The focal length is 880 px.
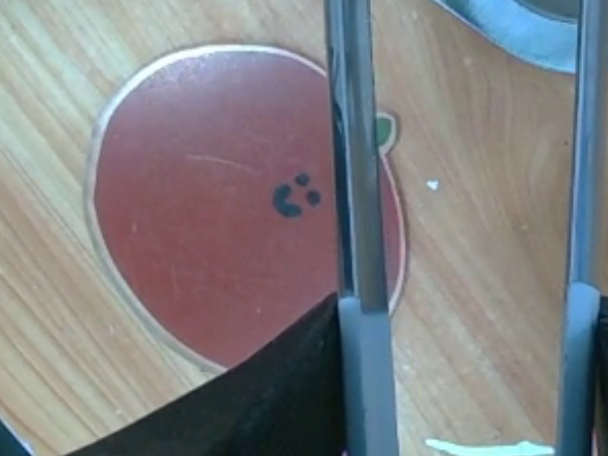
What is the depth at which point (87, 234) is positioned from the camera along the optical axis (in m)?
0.246

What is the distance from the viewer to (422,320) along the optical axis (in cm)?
22.6

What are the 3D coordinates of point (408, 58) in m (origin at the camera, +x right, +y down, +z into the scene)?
(0.025, -0.041, 0.209)

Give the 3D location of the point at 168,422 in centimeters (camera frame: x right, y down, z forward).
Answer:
(-1.3, 2.0, 9.7)

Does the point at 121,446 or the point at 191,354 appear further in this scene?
the point at 191,354

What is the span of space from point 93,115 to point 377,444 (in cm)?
13.0

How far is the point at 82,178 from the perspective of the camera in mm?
241

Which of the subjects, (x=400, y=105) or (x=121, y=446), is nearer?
(x=121, y=446)

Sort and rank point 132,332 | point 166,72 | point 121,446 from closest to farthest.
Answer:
point 121,446, point 166,72, point 132,332

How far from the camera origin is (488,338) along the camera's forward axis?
0.731ft

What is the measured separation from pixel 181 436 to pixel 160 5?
152 mm

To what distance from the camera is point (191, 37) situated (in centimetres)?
22.3

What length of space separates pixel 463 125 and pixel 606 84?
3.6 cm

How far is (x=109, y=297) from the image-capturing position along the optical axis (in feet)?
0.816

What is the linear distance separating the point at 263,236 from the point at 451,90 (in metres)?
0.061

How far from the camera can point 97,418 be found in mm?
260

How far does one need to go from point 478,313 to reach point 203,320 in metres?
0.072

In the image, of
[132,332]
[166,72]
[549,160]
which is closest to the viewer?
[549,160]

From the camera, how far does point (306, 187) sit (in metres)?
0.225

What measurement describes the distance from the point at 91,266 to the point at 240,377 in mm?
145

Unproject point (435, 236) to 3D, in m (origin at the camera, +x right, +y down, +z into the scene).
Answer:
(0.033, 0.002, 0.219)

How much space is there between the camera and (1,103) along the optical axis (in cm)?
24.2
